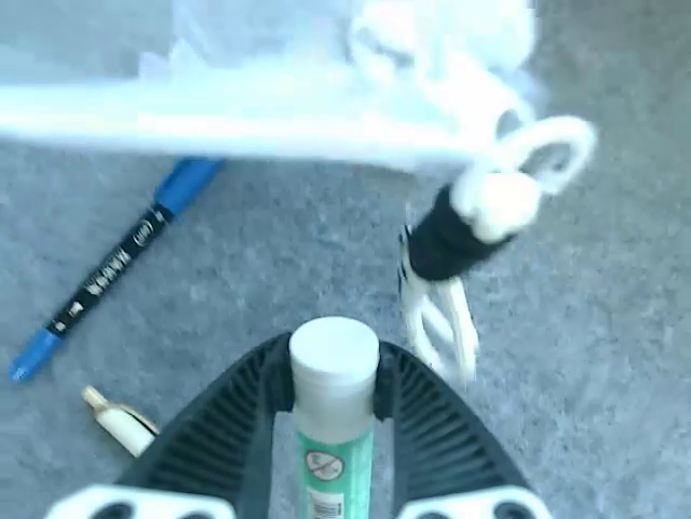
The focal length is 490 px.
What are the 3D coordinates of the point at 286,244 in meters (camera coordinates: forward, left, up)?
(0.246, 0.036, 0.008)

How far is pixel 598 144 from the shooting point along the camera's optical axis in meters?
0.275

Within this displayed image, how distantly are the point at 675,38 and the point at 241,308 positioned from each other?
0.306 meters

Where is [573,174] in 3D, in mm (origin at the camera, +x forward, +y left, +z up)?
(268, -118, 47)

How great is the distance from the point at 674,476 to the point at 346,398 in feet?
0.645

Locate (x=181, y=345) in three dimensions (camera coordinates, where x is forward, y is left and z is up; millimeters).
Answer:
(229, 83, -40)

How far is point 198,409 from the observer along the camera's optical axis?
0.312 feet

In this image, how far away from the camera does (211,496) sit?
3.09 inches

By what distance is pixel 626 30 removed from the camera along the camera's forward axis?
0.299 meters

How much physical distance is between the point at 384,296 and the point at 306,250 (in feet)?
0.151

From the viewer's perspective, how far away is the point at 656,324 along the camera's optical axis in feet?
0.804

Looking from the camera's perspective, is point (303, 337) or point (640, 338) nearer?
point (303, 337)

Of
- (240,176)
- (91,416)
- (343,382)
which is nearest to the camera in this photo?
(343,382)

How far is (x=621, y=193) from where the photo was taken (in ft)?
0.875

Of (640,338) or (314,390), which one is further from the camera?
(640,338)

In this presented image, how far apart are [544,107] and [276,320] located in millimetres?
192

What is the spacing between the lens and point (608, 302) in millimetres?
247

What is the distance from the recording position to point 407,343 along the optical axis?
234 mm

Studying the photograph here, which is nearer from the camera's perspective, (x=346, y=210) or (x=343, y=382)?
(x=343, y=382)

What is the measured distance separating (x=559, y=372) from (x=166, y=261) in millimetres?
199

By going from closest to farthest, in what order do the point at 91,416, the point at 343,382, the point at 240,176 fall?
the point at 343,382, the point at 91,416, the point at 240,176

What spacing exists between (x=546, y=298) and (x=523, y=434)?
67 millimetres

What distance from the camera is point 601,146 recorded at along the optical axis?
27.4cm
